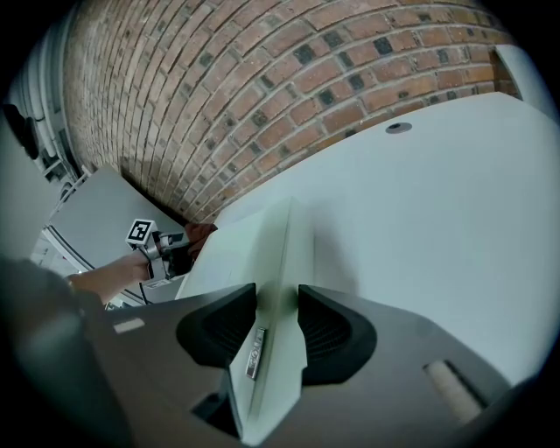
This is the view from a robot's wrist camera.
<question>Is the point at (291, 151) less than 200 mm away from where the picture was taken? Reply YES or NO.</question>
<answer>NO.</answer>
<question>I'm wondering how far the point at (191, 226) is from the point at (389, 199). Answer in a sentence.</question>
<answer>Between the point at (389, 199) and the point at (191, 226), the distance is 395 mm.</answer>
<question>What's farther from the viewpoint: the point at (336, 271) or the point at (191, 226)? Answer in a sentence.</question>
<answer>Between the point at (191, 226) and the point at (336, 271), the one that lies farther from the camera is the point at (191, 226).</answer>
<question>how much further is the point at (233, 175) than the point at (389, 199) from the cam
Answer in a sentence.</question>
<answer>The depth of the point at (233, 175) exceeds that of the point at (389, 199) by 340 mm.</answer>
